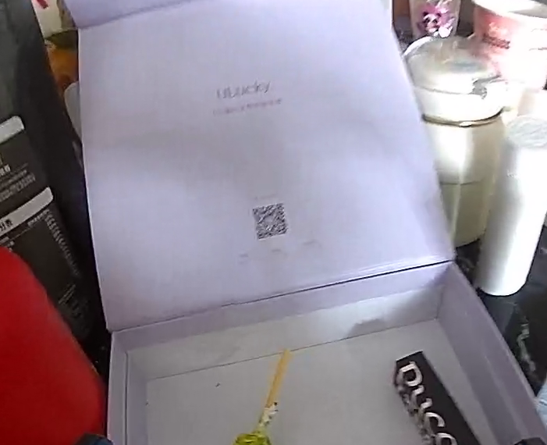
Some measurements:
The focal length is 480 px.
Q: How far is the point at [544, 44] to the point at [225, 186] in centimeters? Digits only.
A: 31.9
Q: How far is the point at [536, 363] to the point at [65, 255] in centimeters? Digits only.
A: 32.6
Q: How far is the point at [399, 101] to the point at [401, 423] in centimeters? Digits only.
A: 20.8
Q: What's the camera depth reading for the point at [65, 255] in centimeters? Digits only.
A: 29.0
Q: How far away does the point at [536, 363] sit from the point where this was shot in centimeters? Digits only.
A: 28.6
Q: In this picture, how far from the camera is the point at [524, 264] in centimeters? Digits only.
A: 32.2
Q: Please tell me whether the point at [225, 186] or the point at [544, 44] is farther from the camera.
A: point at [544, 44]
Q: Of the point at [399, 101] and the point at [401, 423], which sits deeper in the scene?
A: point at [399, 101]
